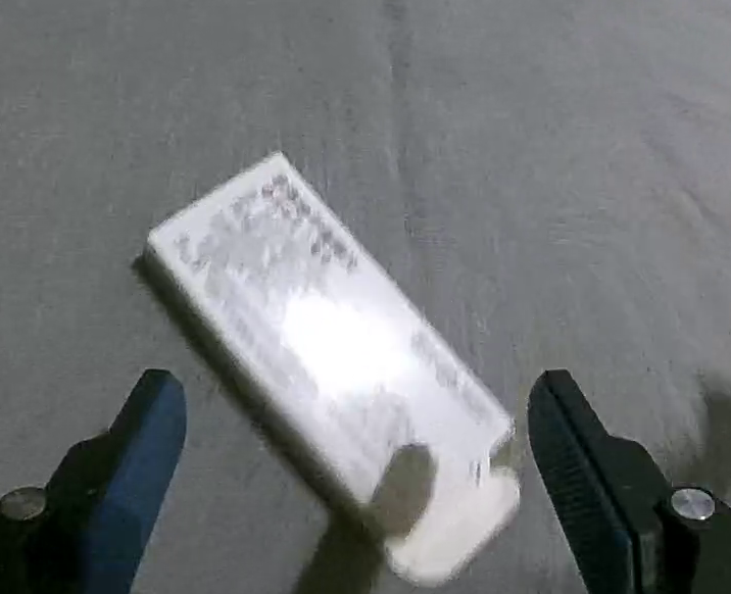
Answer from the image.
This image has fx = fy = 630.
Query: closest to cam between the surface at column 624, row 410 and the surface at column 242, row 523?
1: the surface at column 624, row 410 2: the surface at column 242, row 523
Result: 2: the surface at column 242, row 523
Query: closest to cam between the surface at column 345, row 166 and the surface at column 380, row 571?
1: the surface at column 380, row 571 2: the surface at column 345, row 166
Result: 1: the surface at column 380, row 571
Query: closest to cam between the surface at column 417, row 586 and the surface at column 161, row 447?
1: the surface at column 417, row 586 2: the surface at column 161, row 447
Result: 2: the surface at column 161, row 447
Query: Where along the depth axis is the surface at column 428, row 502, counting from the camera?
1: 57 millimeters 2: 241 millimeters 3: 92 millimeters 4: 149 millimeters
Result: 4: 149 millimeters
